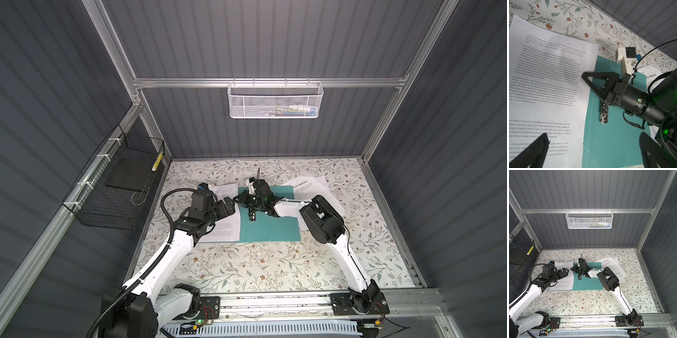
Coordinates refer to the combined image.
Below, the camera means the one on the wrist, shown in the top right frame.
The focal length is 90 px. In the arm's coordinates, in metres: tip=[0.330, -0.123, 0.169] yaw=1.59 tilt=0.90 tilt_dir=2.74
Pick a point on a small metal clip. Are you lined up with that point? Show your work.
Small metal clip: pixel (603, 113)
Where the gripper would land if it went straight down: (562, 127)
Gap right in the picture: about 0.112 m
Gap up in the picture: about 0.031 m
Picture right, in the arm's axes = (cos(yaw), sin(yaw)) = (cos(1.59), sin(1.59)) = (-0.019, 1.000)
Picture up, in the arm's axes = (-sin(yaw), cos(yaw)) = (-1.000, -0.019)
Move = gap right * picture right + gap up * picture up = 0.112 * (-0.019, 1.000) + 0.031 * (-1.000, -0.019) = (-0.033, 0.111) m
New position = tip + move = (0.330, -0.123) + (-0.033, 0.111) = (0.297, -0.012) m
Length of the move = sqrt((-0.033)^2 + 0.111^2) = 0.116 m
Lined up (within 0.02 m)? 0.116 >= 0.02, so no
